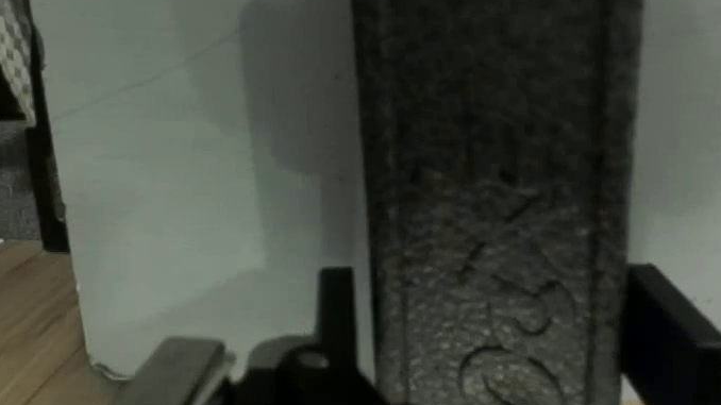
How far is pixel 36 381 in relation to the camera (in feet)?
2.589

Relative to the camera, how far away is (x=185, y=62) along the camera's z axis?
0.582 feet

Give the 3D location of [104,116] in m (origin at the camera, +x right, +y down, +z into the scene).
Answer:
(-0.060, -0.020, 0.184)

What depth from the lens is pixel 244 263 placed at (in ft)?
0.616

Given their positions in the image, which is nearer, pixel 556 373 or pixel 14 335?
pixel 556 373

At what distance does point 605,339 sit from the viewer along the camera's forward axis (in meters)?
0.154

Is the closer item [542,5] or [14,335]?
[542,5]

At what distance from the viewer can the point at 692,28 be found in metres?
0.161

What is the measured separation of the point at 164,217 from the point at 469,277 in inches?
3.03

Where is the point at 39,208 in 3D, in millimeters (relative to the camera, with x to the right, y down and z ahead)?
(-82, 2, 200)

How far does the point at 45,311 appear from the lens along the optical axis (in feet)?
3.151

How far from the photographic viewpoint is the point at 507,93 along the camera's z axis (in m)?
0.146

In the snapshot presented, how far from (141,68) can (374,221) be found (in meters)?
0.067

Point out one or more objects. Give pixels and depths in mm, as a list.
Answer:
- white panel (154, 201): 187 mm
- whiteboard eraser (500, 72): 146 mm

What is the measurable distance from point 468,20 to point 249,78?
0.055 metres

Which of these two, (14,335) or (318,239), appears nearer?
(318,239)

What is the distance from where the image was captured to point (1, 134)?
3.969 ft

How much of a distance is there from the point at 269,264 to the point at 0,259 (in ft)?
3.584
